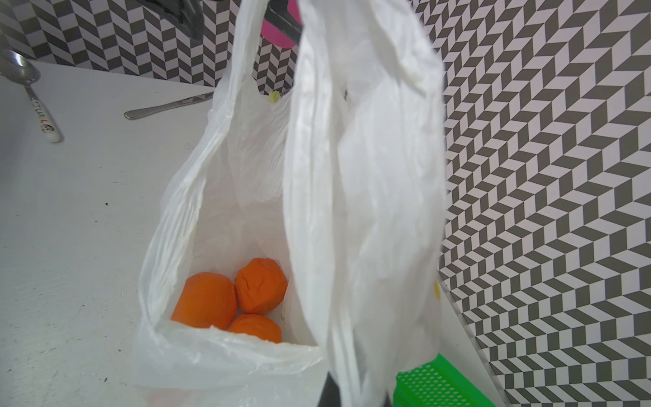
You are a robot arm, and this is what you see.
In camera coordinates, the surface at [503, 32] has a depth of 40.9cm.
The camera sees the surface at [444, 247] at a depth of 51.4cm.
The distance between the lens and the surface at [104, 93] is 48.2cm.
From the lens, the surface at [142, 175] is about 42.2cm away.
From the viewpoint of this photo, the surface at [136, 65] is 53.8cm away.
